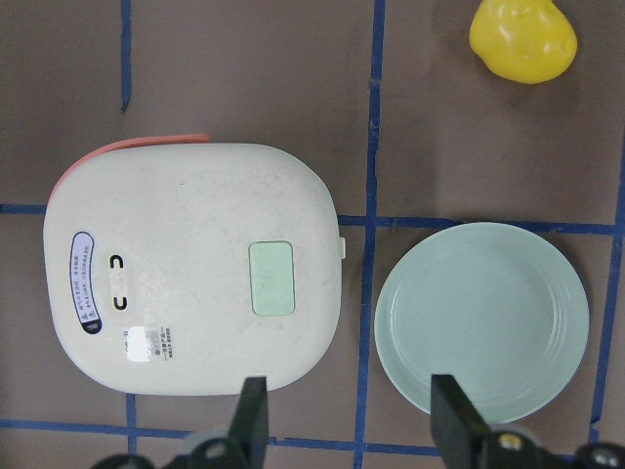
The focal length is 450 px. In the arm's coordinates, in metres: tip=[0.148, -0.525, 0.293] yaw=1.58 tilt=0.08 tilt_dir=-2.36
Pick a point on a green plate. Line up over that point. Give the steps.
Green plate: pixel (482, 305)
Going straight down, the gripper lands at: (344, 313)
Offset right in the picture ≈ 0.135 m
Offset up in the picture ≈ -0.030 m
Picture right, in the arm's axes = (cos(yaw), sin(yaw)) = (cos(1.58), sin(1.58)) = (-0.009, 1.000)
Picture up, in the arm's axes = (-sin(yaw), cos(yaw)) = (-1.000, -0.009)
Move = offset right × picture right + offset up × picture up = 0.135 × (-0.009, 1.000) + (-0.030) × (-1.000, -0.009) = (0.029, 0.135) m
Goal = tip + move = (0.148, -0.525) + (0.029, 0.135) = (0.177, -0.390) m
Distance to move = √(0.029² + 0.135²) = 0.138 m
Lined up before moving (within 0.02 m)? 0.138 ≥ 0.02, so no
